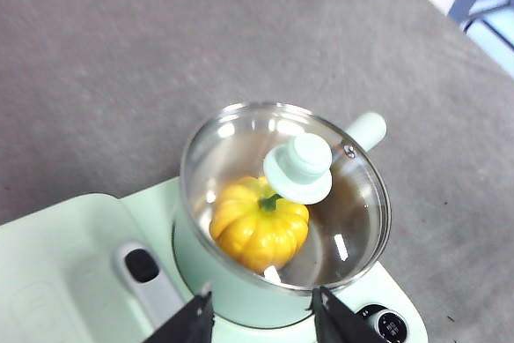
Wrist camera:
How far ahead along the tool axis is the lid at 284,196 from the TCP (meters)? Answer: 0.142 m.
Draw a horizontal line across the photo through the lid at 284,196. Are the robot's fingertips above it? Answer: No.
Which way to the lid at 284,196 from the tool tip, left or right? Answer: Right.
